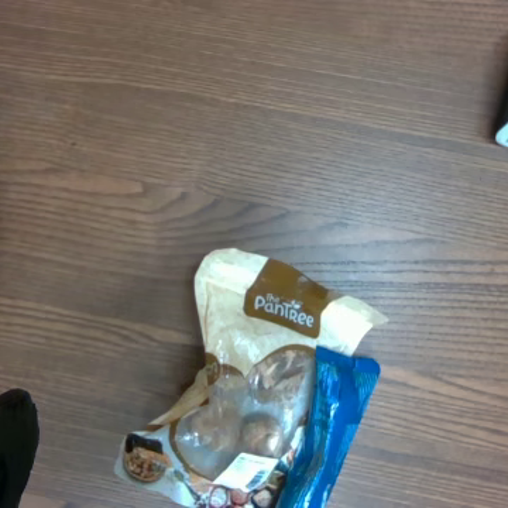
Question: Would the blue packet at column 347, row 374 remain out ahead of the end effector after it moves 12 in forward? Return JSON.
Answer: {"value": false}

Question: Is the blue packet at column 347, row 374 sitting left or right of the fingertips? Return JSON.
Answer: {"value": "right"}

